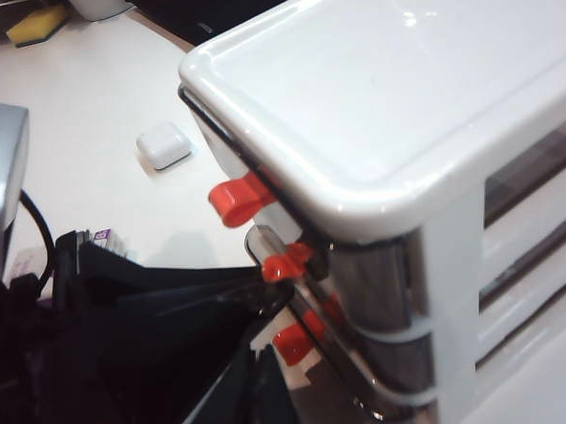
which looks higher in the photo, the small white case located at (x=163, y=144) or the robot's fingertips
The small white case located at (x=163, y=144)
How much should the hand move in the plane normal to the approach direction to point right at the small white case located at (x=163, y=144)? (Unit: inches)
Left 4.9 inches; down 3.6 inches
